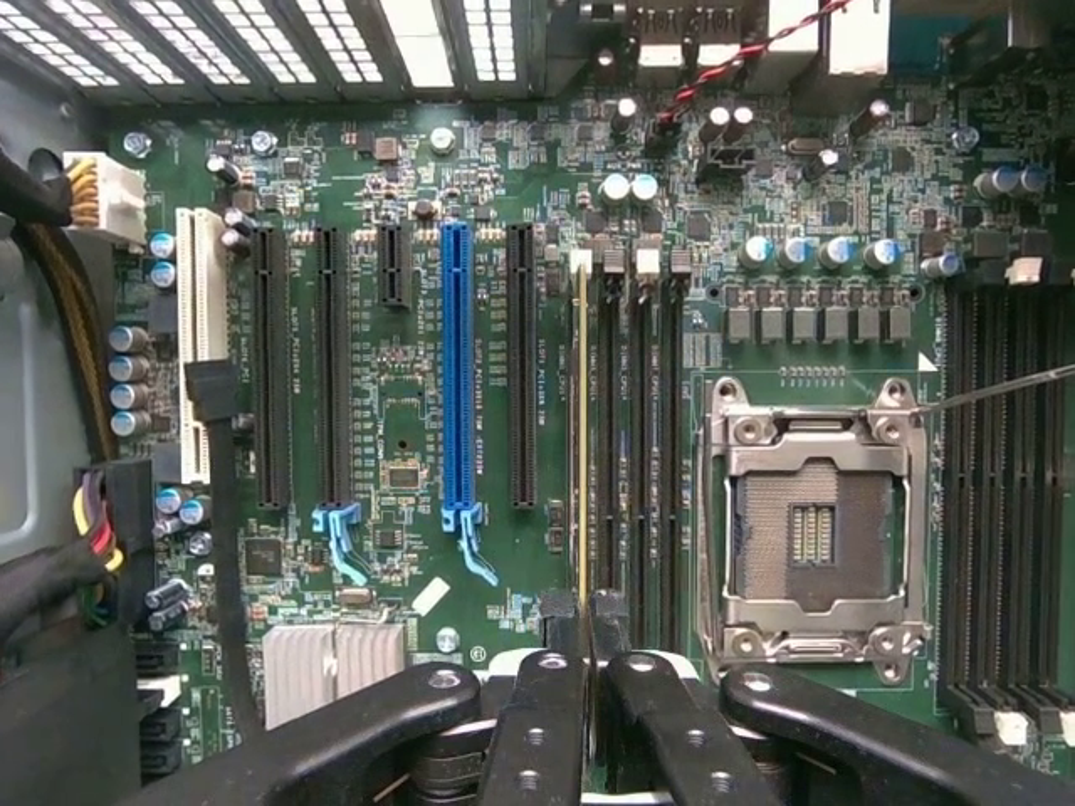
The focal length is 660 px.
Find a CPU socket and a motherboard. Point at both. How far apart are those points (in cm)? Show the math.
CPU socket: pixel (812, 524), depth ≈ 21.6 cm
Motherboard: pixel (550, 348), depth ≈ 21.7 cm
Gap across the image ≈ 10.3 cm
Depth gap = 21.7 − 21.6 = 0.1 cm
Distance = √(gap across the image² + depth gap²) = √(10.3² + 0.1²) = 10.3 cm
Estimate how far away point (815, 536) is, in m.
0.22
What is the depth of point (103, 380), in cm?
21.1
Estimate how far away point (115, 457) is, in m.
0.22
